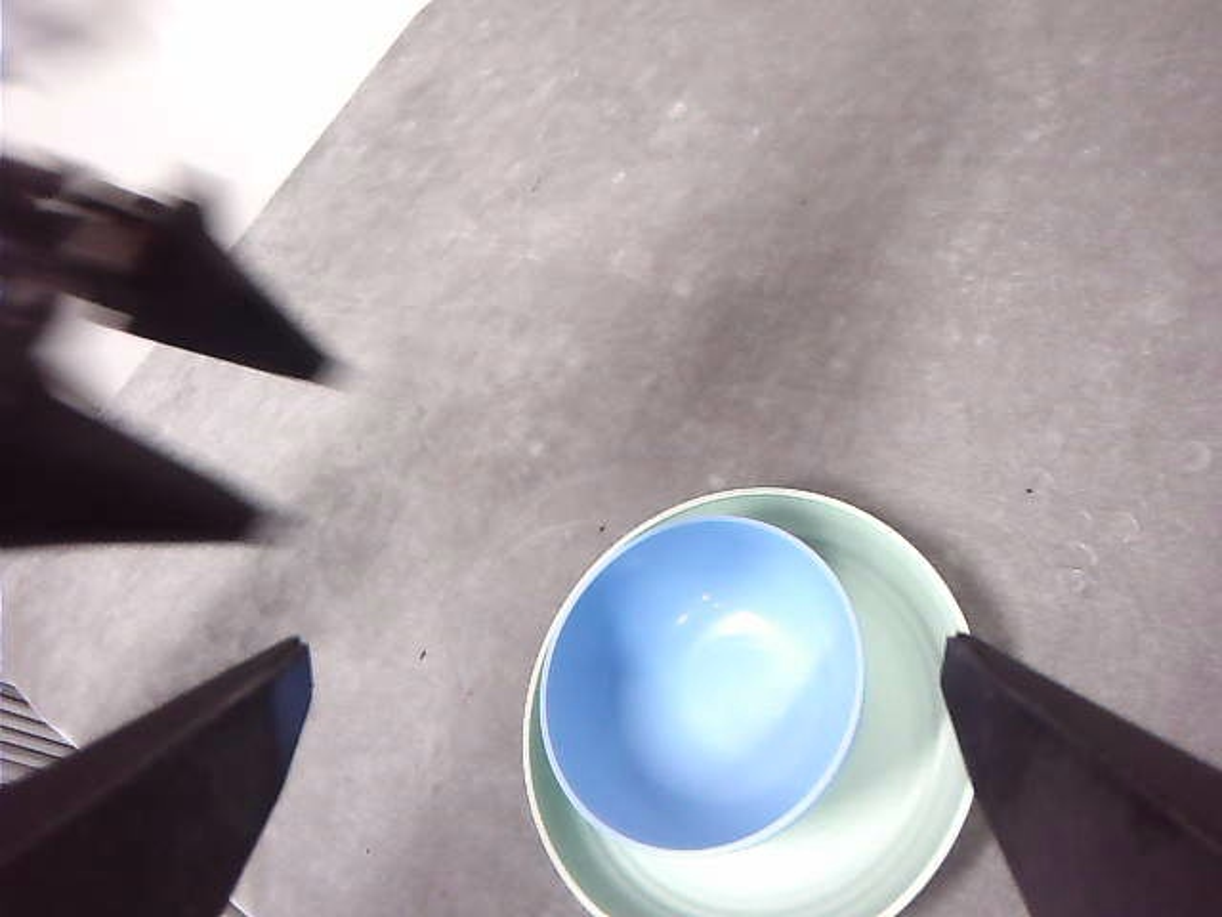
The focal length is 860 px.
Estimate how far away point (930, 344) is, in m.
0.441
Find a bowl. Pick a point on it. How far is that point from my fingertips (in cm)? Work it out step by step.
Where the fingertips would meet: pixel (633, 662), depth ~ 12.3 cm
Bowl: pixel (701, 673), depth ~ 39.7 cm
Forward = object depth - fingertip depth = 39.7 - 12.3 = 27.4 cm
Right of the fingertips ~ 3.4 cm
Down from the fingertips ~ 7.1 cm
Straight-line distance = sqrt(forward**2 + right**2 + down**2) = sqrt(27.4**2 + 3.4**2 + 7.1**2) = 28.5 cm
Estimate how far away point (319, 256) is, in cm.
75.7
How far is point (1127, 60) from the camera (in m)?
0.483
